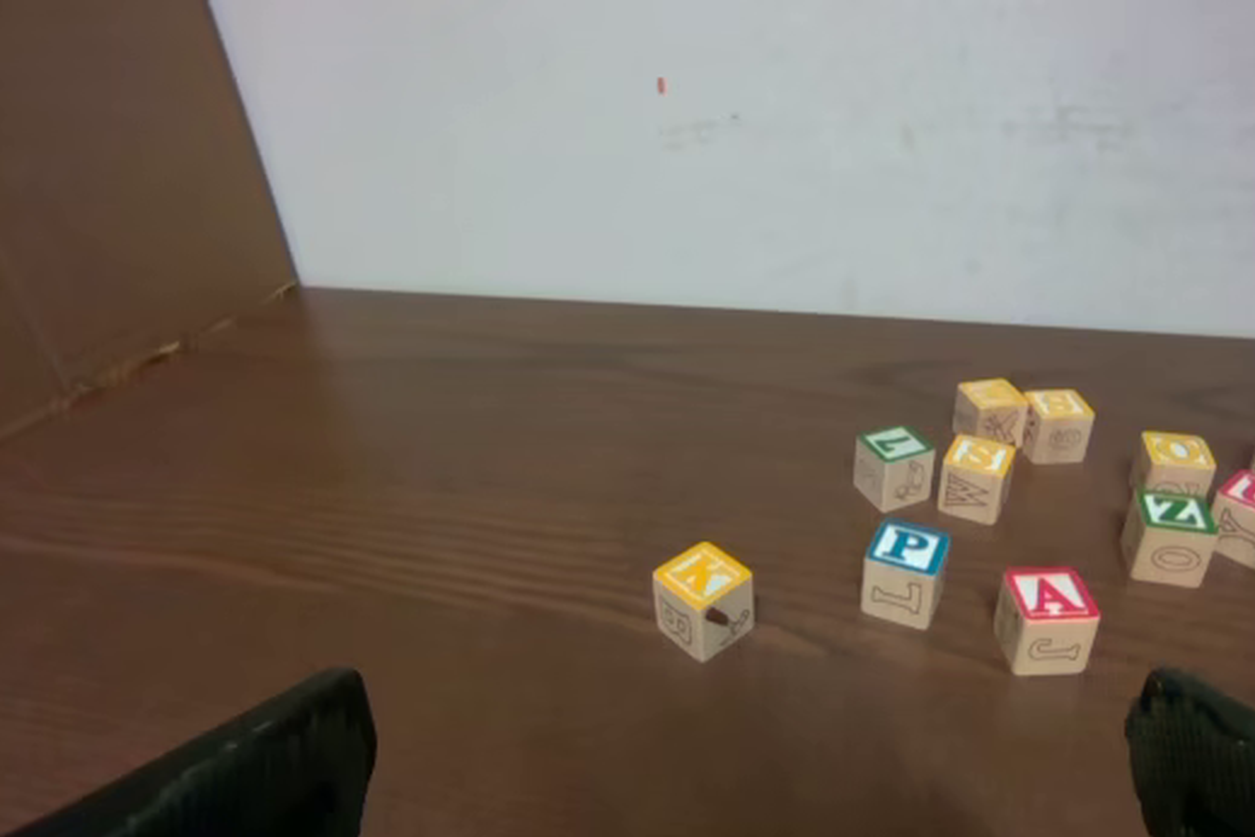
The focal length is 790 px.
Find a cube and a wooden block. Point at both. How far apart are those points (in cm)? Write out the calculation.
Cube: pixel (910, 547), depth: about 33.1 cm
Wooden block: pixel (893, 460), depth: about 38.7 cm
Difference across the image: about 3.5 cm
Depth difference = 38.7 - 33.1 = 5.6 cm
Straight-line distance = sqrt(difference across the image^2 + depth difference^2) = sqrt(3.5^2 + 5.6^2) = 6.6 cm
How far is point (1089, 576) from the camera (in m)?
0.357
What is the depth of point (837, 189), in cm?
57.5
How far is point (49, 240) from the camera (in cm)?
50.3
